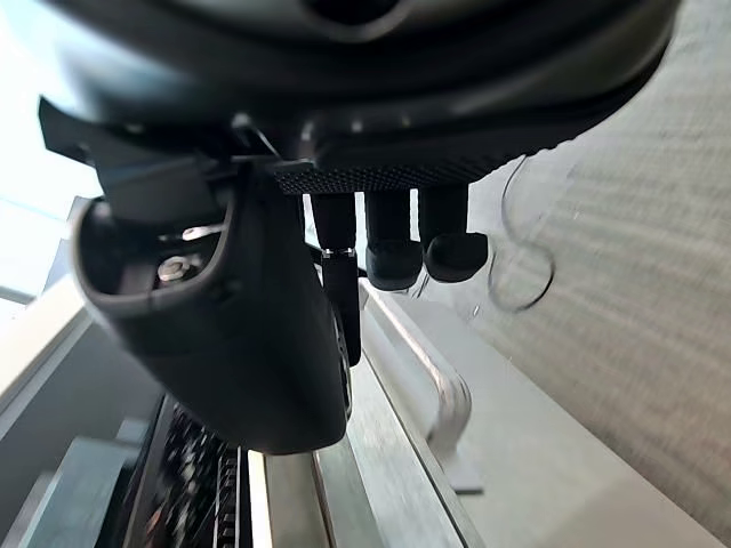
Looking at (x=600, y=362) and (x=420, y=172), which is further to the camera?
(x=600, y=362)

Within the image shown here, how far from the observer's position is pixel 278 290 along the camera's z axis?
0.06 metres

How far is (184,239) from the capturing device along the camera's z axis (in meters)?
0.05

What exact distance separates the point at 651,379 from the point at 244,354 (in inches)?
28.38

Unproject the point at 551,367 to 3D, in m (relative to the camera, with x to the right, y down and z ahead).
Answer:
(0.376, 0.181, 0.713)

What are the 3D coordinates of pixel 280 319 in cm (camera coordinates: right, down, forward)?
(-1.6, 0.7, 6.3)

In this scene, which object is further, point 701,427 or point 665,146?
point 665,146

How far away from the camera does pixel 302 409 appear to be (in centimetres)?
7.5

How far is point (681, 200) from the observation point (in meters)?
0.62

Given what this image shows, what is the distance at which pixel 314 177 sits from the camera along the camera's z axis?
68 mm

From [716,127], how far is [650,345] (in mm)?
426

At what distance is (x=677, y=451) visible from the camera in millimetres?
506

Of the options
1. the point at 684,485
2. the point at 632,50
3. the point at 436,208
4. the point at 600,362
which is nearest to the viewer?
the point at 632,50

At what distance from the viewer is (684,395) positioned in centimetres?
52.3

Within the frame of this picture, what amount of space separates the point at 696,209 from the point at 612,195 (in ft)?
0.53

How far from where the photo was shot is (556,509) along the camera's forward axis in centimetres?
23.7

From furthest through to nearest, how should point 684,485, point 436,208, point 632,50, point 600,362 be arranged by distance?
point 600,362 → point 684,485 → point 436,208 → point 632,50

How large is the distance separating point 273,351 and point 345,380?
0.05 meters

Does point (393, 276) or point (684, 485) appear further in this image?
point (684, 485)

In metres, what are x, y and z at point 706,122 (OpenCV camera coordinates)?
(0.636, -0.298, 0.631)

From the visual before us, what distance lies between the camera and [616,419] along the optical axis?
586 millimetres

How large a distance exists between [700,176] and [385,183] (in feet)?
2.69

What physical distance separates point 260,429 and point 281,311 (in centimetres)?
2.8
